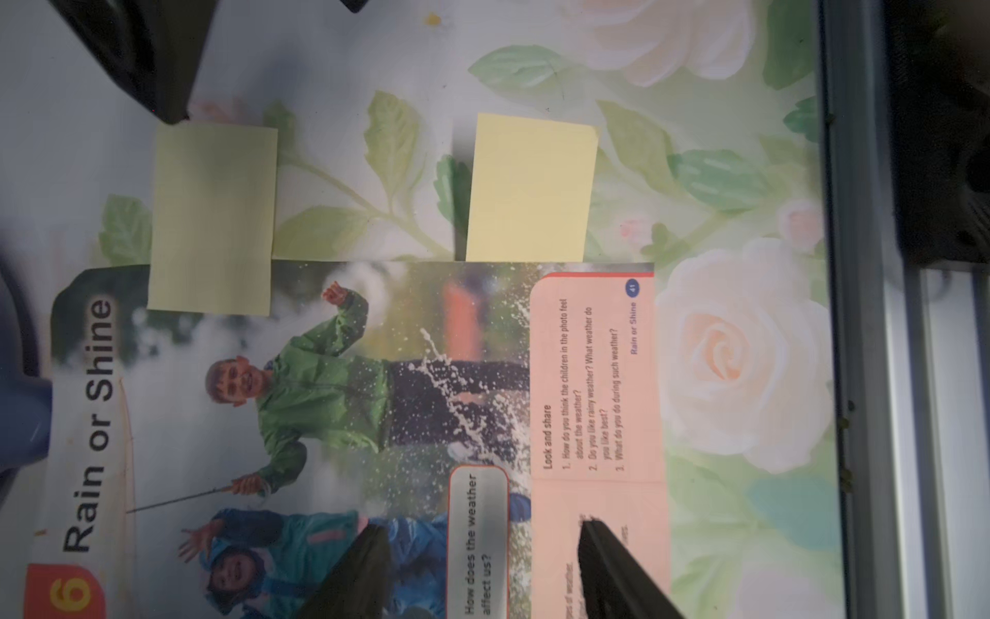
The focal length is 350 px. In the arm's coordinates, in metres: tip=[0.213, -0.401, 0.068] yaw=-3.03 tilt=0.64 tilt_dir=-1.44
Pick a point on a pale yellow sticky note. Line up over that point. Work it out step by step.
Pale yellow sticky note: at (214, 162)
Spot straight below the gripper: (489, 473)
Error right in the image ~ -0.132 m
Error up in the image ~ 0.135 m
Image right, in the arm's axes = (cos(yaw), sin(yaw)) = (cos(-3.03), sin(-3.03)) = (-0.994, -0.111)
Image up, in the arm's axes = (-sin(yaw), cos(yaw)) = (0.111, -0.994)
Move = error right * image right + error up * image up = -0.132 * (-0.994, -0.111) + 0.135 * (0.111, -0.994) = (0.146, -0.120) m
Goal = tip + move = (0.213, -0.401) + (0.146, -0.120) = (0.359, -0.521) m
Length of the move = sqrt(0.146**2 + (-0.120)**2) = 0.189 m
Lined up before moving (within 0.02 m)? 0.189 >= 0.02, so no
